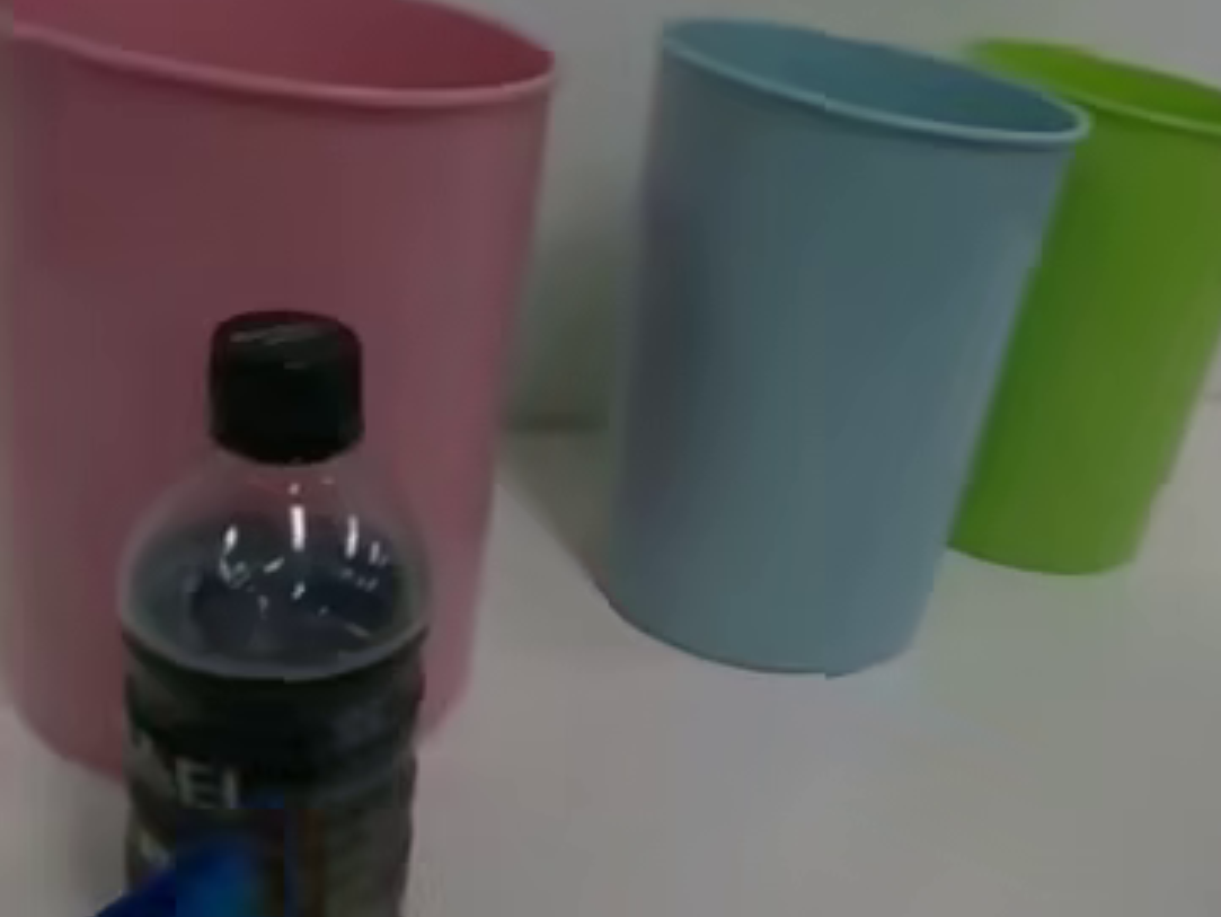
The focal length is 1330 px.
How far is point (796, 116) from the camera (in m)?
0.428
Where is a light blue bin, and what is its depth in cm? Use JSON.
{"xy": [830, 292], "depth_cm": 45.4}
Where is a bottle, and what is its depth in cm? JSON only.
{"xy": [272, 637], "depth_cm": 27.8}
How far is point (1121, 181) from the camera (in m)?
0.558
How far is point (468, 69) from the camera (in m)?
0.438
